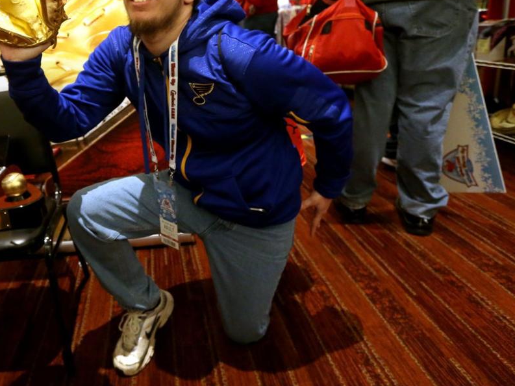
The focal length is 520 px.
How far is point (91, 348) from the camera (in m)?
1.449
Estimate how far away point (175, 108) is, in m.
1.203
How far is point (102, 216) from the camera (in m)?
1.302
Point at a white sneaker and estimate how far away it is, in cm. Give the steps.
Position in the image: (141, 335)
Endpoints: (119, 370), (167, 292)
Size in pixels = sqrt((167 - 119)^2 + (370 - 292)^2) = 92 px
True size ≈ 24.6 cm
Distance = focal length * true size / size in pixels = 520 * 24.6 / 92 = 139.0 cm
